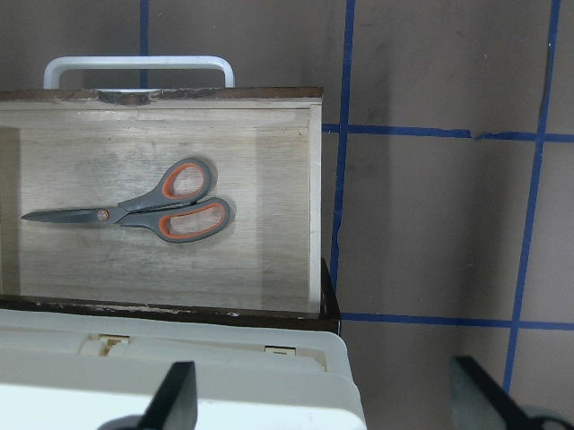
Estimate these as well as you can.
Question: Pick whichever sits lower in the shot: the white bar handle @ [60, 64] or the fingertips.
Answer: the fingertips

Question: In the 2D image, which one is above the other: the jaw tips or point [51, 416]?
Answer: the jaw tips

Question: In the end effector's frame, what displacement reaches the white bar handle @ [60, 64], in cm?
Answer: 25.9 cm left, 19.3 cm up and 30.4 cm forward

